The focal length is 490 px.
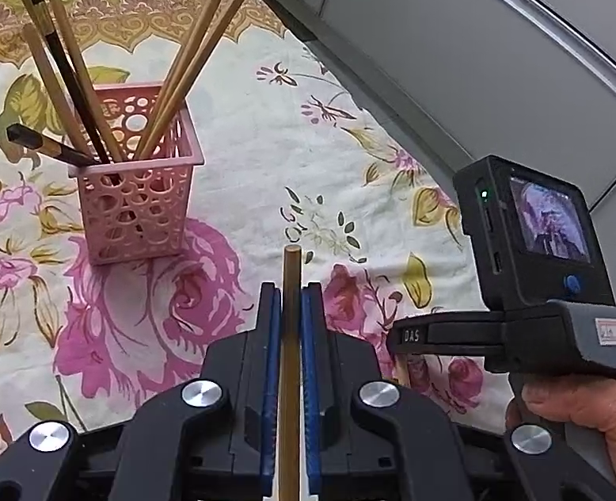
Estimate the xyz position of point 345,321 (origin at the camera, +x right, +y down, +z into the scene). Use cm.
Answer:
(2.7, 5.1, 35.0)

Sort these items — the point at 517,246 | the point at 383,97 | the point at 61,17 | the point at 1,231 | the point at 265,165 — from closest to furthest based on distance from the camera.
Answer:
1. the point at 517,246
2. the point at 61,17
3. the point at 1,231
4. the point at 265,165
5. the point at 383,97

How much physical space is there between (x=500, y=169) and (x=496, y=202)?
2.1cm

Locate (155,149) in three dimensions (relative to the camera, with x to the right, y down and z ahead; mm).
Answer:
(-103, -67, 314)

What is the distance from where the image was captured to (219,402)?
0.077 metres

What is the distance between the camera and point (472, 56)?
785 millimetres

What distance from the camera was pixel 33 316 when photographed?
28.3 cm

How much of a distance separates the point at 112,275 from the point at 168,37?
0.982 feet

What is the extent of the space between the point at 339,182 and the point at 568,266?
245 millimetres

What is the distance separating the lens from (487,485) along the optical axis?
0.065 meters

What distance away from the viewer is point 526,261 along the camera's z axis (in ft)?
0.676

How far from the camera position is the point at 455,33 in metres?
0.792

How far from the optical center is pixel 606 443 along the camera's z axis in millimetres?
175

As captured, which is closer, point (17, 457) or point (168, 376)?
point (17, 457)

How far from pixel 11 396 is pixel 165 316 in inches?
4.60

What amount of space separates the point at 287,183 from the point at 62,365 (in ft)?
0.771

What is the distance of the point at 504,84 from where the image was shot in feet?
2.484

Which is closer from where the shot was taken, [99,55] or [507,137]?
[99,55]

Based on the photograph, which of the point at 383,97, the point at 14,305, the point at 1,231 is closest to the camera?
the point at 14,305

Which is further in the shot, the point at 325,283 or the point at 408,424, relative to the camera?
the point at 325,283

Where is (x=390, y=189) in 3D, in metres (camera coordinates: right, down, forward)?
(0.075, -0.055, 0.435)

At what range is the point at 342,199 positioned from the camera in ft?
1.365

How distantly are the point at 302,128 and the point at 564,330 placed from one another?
0.340 m
